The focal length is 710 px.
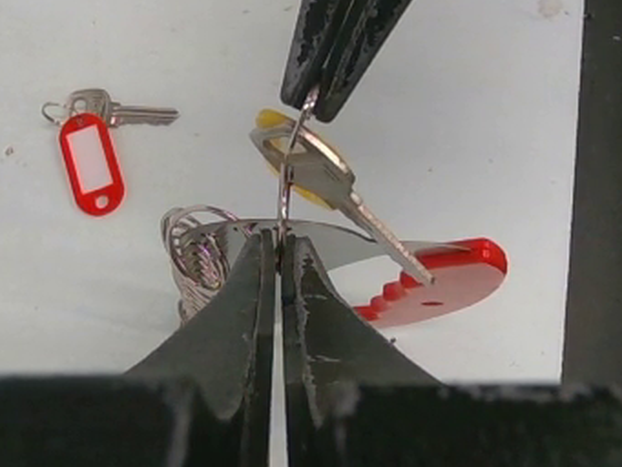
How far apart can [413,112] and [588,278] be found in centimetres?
10.0

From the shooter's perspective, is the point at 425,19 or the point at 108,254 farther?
the point at 425,19

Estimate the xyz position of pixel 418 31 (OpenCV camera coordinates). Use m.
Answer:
(0.050, -0.094, 0.325)

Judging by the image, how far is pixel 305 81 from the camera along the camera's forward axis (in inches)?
5.12

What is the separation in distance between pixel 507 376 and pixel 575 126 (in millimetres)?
112

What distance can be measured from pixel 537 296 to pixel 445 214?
0.159 ft

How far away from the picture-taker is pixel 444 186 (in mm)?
304

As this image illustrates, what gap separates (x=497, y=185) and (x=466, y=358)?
0.241ft

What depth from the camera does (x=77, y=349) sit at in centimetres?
29.4

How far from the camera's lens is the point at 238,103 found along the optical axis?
0.320 metres

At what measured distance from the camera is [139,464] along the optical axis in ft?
0.110

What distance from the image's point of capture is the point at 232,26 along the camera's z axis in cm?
33.1

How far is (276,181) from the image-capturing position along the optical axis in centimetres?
30.9

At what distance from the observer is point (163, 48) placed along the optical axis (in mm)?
330

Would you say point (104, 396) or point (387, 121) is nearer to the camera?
point (104, 396)

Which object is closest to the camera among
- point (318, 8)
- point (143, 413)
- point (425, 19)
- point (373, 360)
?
point (143, 413)

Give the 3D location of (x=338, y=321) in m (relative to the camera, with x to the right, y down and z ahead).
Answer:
(0.004, 0.012, 0.100)

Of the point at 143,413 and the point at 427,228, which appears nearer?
the point at 143,413

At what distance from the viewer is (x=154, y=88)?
1.064 ft

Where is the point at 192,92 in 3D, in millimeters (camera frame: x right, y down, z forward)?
(-55, -65, 323)

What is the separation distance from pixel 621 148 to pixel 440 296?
0.143m

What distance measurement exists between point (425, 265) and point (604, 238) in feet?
0.505

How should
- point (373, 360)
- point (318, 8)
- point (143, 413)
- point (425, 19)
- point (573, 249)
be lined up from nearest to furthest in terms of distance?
point (143, 413) → point (373, 360) → point (318, 8) → point (573, 249) → point (425, 19)
